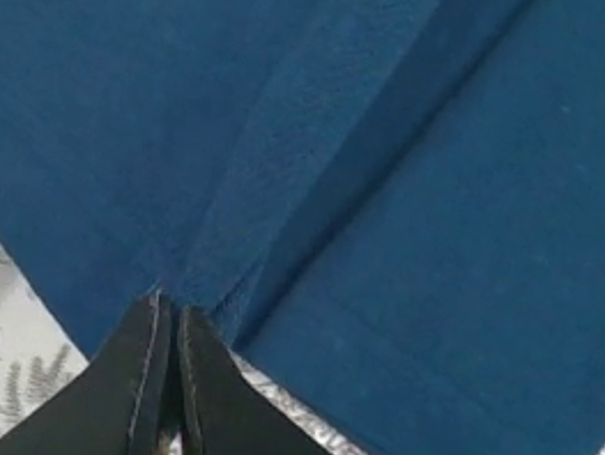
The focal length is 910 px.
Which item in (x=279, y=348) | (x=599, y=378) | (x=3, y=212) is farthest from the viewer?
(x=599, y=378)

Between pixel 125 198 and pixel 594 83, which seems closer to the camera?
pixel 125 198

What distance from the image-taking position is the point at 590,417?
27.0cm

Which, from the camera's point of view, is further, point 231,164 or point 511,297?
point 511,297

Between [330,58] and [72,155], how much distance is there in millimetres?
70

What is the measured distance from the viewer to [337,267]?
242 millimetres

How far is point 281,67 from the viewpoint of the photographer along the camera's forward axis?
23.2 cm

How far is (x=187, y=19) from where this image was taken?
0.732ft

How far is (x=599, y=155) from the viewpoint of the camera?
260 mm

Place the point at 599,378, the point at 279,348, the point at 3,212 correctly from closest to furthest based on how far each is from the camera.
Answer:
the point at 3,212
the point at 279,348
the point at 599,378

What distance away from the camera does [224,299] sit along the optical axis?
0.759 ft

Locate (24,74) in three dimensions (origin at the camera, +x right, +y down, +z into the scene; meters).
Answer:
(-0.068, -0.038, 0.215)

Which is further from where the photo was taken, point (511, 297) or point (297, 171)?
point (511, 297)

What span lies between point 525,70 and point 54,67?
12.5 centimetres

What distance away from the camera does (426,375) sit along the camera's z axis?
253 millimetres

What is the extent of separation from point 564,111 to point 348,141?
62 mm

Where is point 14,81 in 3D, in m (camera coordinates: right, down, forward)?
(-0.071, -0.036, 0.214)

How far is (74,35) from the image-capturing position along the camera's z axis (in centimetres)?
21.6

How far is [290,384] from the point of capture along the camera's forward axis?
0.24 m

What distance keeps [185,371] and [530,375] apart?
17.2 centimetres

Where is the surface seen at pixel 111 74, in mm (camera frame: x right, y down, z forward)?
(-47, -38, 220)

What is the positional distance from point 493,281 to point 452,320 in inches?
0.62

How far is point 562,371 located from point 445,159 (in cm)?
7.0
